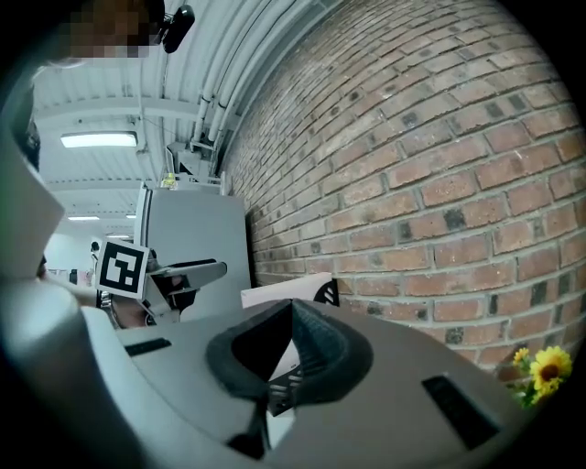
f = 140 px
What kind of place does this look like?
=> Indoor room with a brick wall
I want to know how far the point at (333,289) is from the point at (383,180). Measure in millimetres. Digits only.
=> 304
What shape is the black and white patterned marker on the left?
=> The black and white marker is square.
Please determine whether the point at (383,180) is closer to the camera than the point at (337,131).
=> yes
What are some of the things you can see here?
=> Gripper, brick wall, yellow flowers, ceiling light, square marker, grey panel
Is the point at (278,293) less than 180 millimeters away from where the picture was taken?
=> no
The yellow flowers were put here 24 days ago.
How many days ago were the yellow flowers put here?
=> The yellow flowers were put here 24 days ago.
